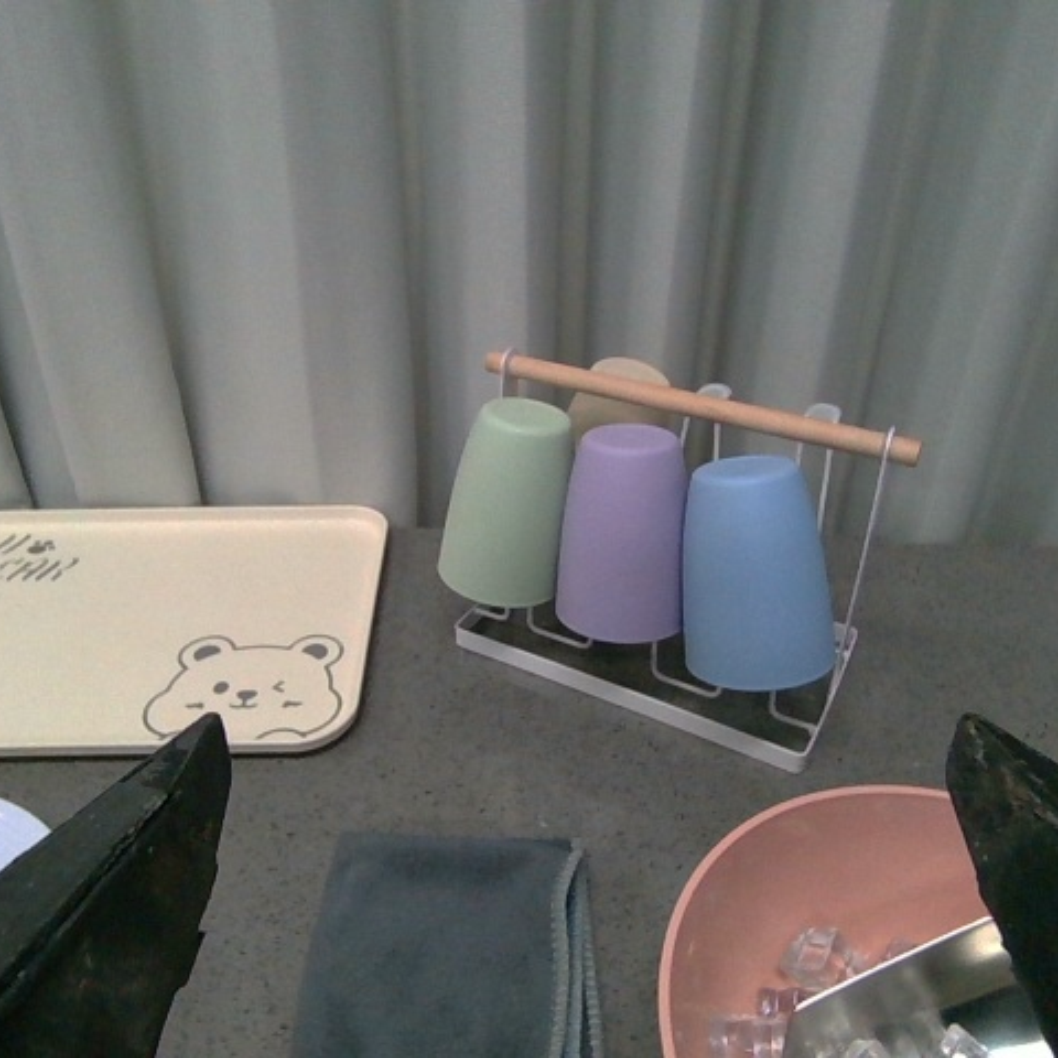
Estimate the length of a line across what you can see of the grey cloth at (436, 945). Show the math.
Physical size: about 12.2 cm
Endpoints: (309, 945), (591, 945)
Apparent size = 591 - 309 = 282 px
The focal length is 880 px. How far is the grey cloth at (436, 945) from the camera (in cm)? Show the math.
Depth = focal length * physical size / apparent size = 880 * 12.2 / 282 = 38.1 cm
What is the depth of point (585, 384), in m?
0.52
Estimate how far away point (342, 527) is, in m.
0.69
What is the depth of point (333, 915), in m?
0.39
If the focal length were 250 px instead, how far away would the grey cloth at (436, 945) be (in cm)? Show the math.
Depth = focal length * physical size / apparent size = 250 * 12.2 / 282 = 10.8 cm
